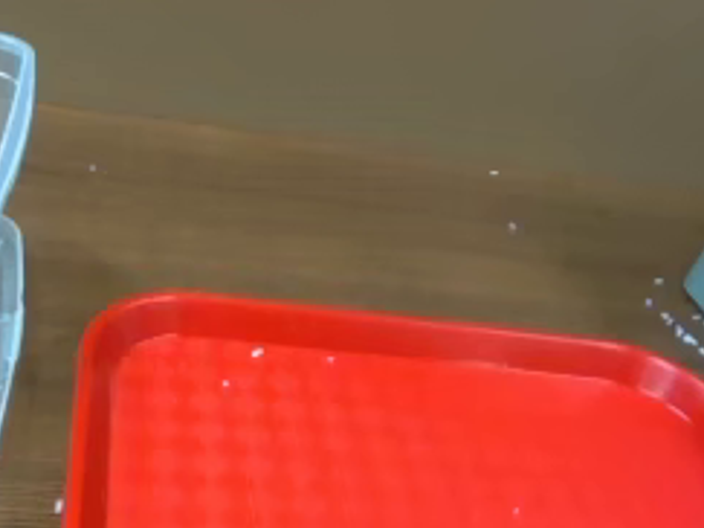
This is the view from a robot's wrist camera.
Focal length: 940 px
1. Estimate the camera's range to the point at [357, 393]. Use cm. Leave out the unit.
40.7
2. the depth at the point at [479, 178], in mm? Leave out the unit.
645
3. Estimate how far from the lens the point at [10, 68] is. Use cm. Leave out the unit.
38.3
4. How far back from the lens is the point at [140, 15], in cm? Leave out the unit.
56.5
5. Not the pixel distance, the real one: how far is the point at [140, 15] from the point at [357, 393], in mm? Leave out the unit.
293
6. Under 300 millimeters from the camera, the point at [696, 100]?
no
